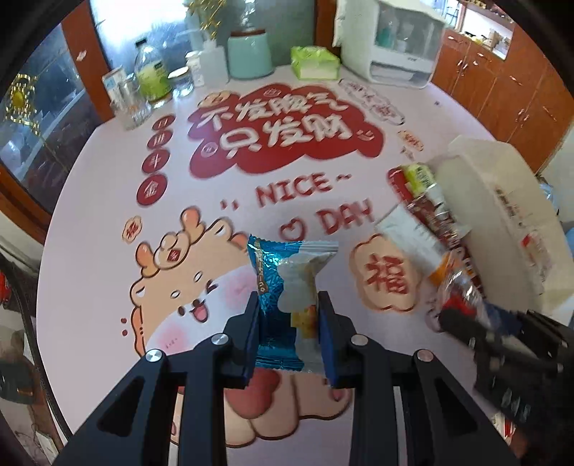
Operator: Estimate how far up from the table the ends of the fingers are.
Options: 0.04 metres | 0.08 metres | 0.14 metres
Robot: 0.08 metres
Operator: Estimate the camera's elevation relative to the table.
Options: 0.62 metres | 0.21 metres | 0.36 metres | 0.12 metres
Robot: 0.21 metres
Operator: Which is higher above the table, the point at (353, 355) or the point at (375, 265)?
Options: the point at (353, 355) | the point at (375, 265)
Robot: the point at (353, 355)
